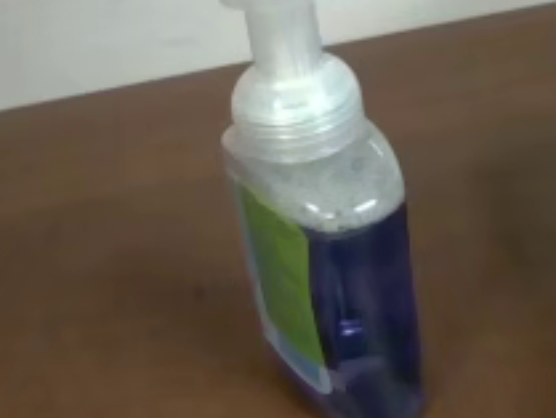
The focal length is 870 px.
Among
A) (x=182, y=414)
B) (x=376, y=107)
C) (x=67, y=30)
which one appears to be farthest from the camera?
(x=67, y=30)

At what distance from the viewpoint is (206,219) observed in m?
0.462

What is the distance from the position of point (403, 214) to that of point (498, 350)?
0.099 m

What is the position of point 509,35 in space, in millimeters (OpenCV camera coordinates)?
(158, -118, 588)

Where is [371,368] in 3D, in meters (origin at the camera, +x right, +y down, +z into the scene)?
(0.032, 0.055, 0.298)

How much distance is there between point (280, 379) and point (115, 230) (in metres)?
0.159

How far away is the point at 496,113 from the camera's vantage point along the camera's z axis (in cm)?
50.3

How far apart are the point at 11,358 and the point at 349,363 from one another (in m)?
0.176

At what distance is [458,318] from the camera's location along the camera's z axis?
36.3 centimetres

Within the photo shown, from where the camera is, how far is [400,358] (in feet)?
0.990

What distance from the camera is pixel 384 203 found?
0.267 metres

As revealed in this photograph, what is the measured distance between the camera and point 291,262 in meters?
0.280

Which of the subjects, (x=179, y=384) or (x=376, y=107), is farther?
(x=376, y=107)

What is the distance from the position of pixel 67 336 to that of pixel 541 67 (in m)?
0.331

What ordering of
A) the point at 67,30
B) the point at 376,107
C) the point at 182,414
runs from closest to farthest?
the point at 182,414, the point at 376,107, the point at 67,30

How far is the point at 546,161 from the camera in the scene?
450mm

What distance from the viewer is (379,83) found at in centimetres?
56.0

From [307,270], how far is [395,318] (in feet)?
0.121

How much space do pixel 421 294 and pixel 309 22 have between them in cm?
16.7

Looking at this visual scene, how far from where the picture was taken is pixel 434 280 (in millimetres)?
385

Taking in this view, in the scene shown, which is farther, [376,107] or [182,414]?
[376,107]

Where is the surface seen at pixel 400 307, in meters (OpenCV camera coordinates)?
(0.041, 0.033, 0.291)
